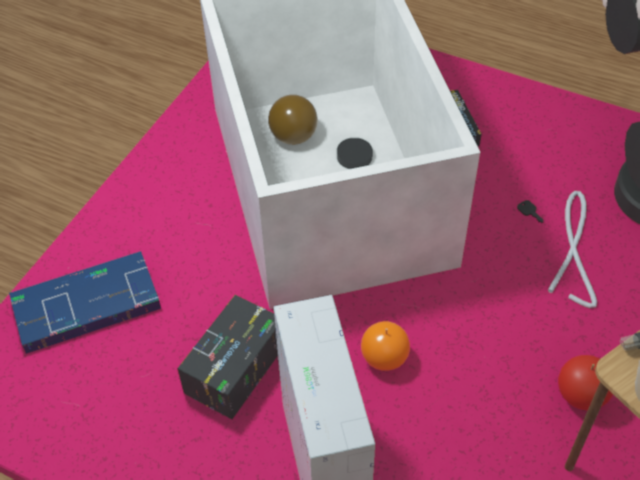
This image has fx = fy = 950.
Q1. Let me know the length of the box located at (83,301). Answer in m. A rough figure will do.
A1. 0.2 m

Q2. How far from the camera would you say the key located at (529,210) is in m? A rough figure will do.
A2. 1.3 m

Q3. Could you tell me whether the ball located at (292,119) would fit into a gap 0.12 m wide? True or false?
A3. True

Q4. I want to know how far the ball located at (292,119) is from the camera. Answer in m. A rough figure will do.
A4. 1.4 m

